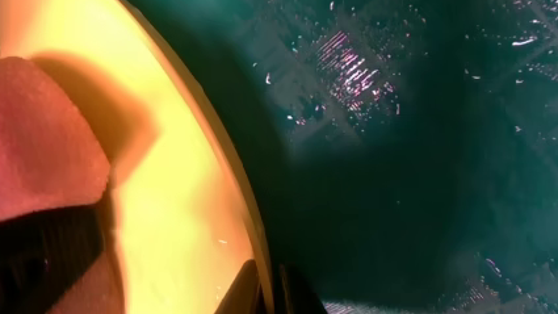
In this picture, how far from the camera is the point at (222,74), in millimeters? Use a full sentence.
The distance from the camera to the point at (222,74) is 97 millimeters.
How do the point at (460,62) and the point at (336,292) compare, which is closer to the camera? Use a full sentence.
Between the point at (460,62) and the point at (336,292), the lens is nearest to the point at (460,62).
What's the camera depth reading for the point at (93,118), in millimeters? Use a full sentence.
Seen from the camera, the point at (93,118) lies at a depth of 104 millimeters.
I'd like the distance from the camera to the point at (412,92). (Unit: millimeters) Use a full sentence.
The distance from the camera to the point at (412,92) is 87 millimeters.
